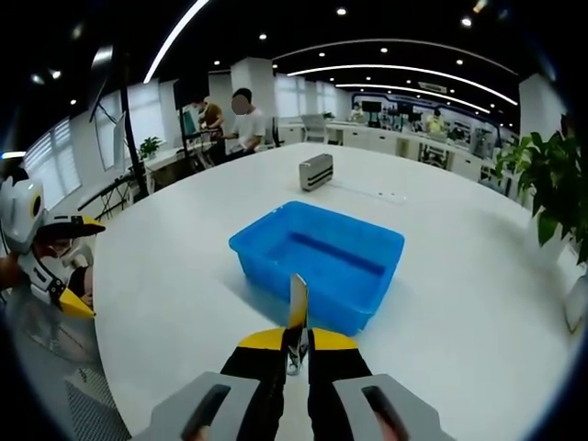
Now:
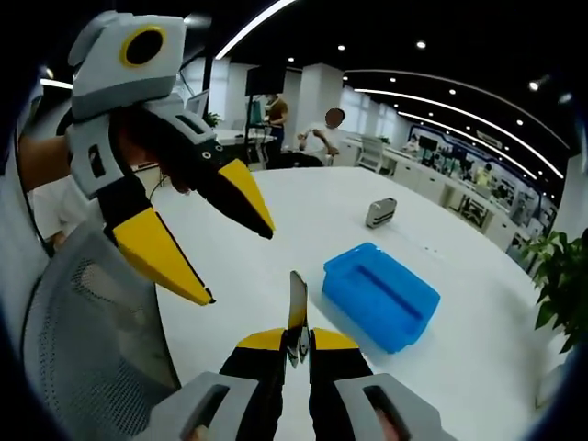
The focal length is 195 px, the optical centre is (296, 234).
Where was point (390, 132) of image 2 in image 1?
[332, 107]
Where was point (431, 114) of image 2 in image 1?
[368, 78]
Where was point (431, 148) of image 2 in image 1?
[376, 110]
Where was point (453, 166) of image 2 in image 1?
[402, 122]
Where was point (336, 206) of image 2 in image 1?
[268, 181]
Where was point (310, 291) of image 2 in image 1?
[230, 278]
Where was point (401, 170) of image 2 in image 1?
[349, 137]
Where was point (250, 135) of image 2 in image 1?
[189, 147]
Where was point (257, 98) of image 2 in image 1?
[186, 109]
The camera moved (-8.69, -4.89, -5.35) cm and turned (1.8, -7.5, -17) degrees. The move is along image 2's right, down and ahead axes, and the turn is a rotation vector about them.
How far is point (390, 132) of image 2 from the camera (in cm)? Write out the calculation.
Same point in image 1: (332, 107)
Lens distortion: too large to triangulate
Depth by eye: about 539.8 cm
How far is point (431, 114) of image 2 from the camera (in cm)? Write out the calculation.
Same point in image 1: (368, 78)
Lens distortion: too large to triangulate
Depth by eye: about 392.6 cm
